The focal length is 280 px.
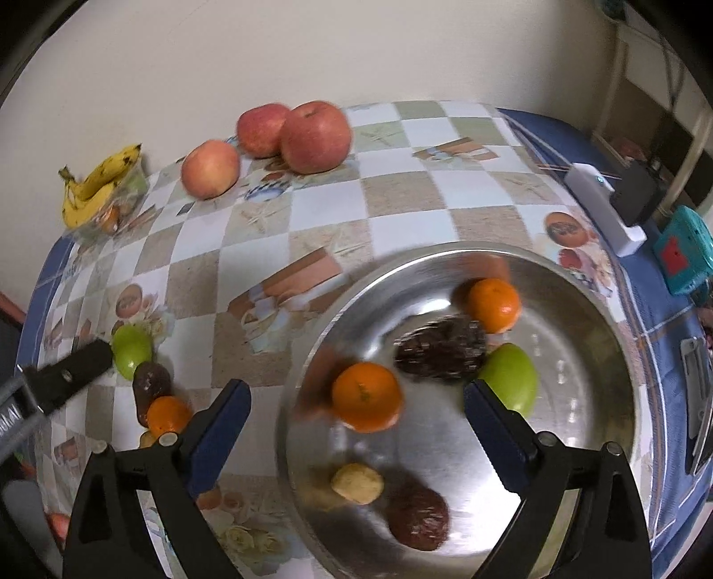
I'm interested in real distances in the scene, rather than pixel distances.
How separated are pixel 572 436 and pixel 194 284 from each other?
326 mm

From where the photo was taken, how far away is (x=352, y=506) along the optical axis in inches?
5.08

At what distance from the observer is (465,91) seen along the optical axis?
300mm

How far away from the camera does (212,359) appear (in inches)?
7.33

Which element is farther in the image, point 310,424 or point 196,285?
point 196,285

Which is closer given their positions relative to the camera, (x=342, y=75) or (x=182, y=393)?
(x=182, y=393)

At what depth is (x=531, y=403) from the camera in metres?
0.120

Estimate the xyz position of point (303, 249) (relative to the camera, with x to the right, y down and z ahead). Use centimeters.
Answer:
(-4.0, -4.4, 20.9)

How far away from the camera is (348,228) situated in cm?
21.2

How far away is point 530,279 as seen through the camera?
16.0 centimetres

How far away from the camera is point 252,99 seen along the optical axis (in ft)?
0.970

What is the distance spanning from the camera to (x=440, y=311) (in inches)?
7.04

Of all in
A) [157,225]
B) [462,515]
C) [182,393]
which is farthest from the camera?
[157,225]

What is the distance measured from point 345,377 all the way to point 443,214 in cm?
15.0

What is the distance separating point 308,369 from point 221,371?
8.3 cm

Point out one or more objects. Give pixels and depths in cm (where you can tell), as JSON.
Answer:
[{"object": "brown fruit", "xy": [417, 517], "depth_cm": 10.4}, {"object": "dark scaly fruit", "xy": [441, 348], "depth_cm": 14.2}, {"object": "green fruit", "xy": [510, 379], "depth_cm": 12.4}, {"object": "orange", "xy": [368, 397], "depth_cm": 13.3}, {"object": "phone", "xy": [698, 401]}, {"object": "white power strip", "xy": [606, 209]}]

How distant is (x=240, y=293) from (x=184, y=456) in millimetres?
160

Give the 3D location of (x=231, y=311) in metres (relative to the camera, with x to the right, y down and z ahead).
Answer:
(-0.097, 0.004, 0.200)
